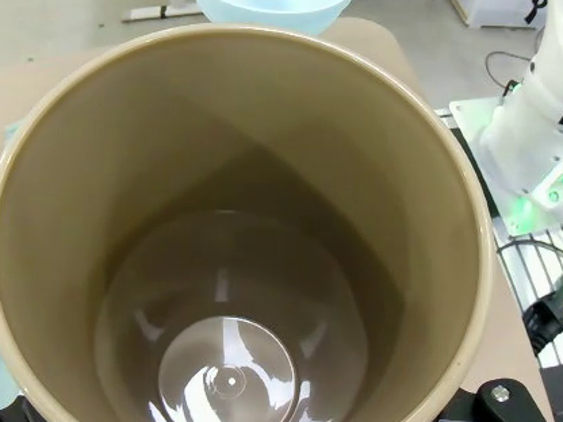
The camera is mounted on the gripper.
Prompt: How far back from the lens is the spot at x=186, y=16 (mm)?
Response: The depth of the spot at x=186, y=16 is 1930 mm.

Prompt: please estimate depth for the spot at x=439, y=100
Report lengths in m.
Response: The z-distance from the camera to the spot at x=439, y=100 is 1.762 m.

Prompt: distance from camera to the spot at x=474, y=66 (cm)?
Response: Seen from the camera, the spot at x=474, y=66 lies at a depth of 187.2 cm.

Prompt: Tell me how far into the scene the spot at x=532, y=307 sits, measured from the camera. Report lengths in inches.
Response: Relative to the camera, the spot at x=532, y=307 sits at a depth of 21.7 in.

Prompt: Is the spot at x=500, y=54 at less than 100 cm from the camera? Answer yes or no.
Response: no

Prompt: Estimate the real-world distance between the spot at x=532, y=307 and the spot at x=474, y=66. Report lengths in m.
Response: The spot at x=474, y=66 lies at a distance from the spot at x=532, y=307 of about 1.578 m.

